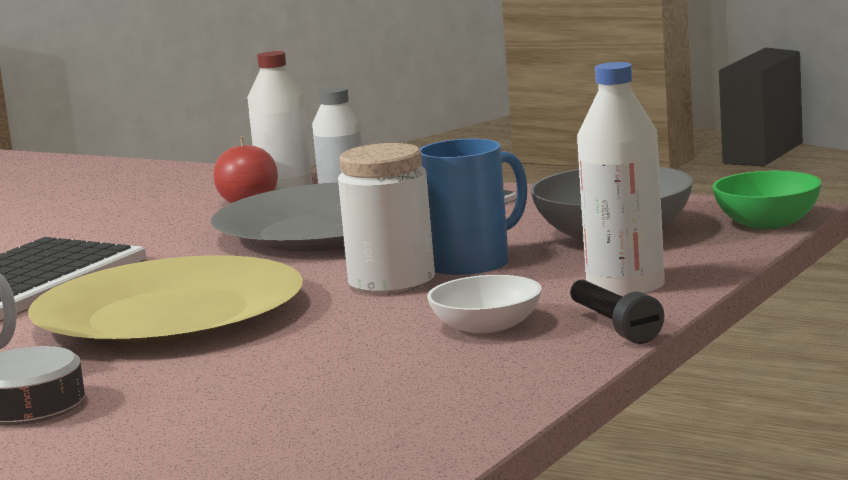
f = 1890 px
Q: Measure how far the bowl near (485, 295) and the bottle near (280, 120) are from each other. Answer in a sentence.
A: The straight-line distance between the bowl near (485, 295) and the bottle near (280, 120) is 0.52m.
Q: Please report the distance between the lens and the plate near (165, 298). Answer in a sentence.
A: The plate near (165, 298) appears at a camera distance of 1.66m.
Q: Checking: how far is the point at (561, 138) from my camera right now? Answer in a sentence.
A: The distance from the camera to the point at (561, 138) comes out to 4.68m.
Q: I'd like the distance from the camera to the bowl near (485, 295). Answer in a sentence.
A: The estimated depth of the bowl near (485, 295) from the camera is 1.56m.
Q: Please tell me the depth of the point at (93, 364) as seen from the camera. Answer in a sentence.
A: The point at (93, 364) appears at a camera distance of 1.51m.
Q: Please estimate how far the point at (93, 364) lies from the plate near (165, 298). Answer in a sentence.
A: The distance separating the point at (93, 364) and the plate near (165, 298) is roughly 0.16m.
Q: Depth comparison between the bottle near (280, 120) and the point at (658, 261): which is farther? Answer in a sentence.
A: Of the pair the bottle near (280, 120) and the point at (658, 261), the one farther out is the bottle near (280, 120).
